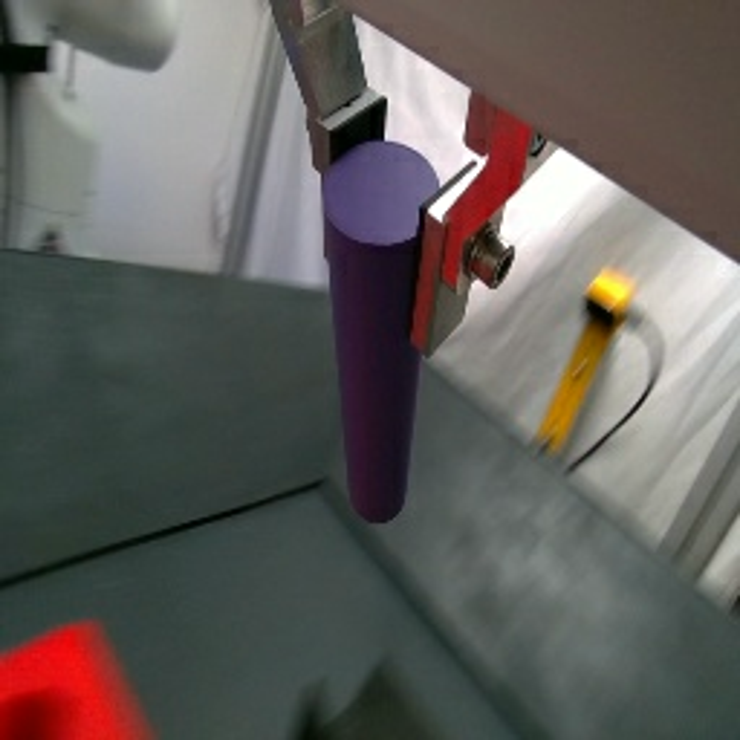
More than 26 centimetres between the camera and point (423, 449)?
yes
From where this photo was taken, how far away is point (134, 91) in cm?
Looks like 86.8 centimetres.
Point (674, 270): how much farther than point (411, 677) in cm?
Just about 11.5 centimetres.
How far off is point (212, 411) from whoever took this picture in cm?
50.3 centimetres.
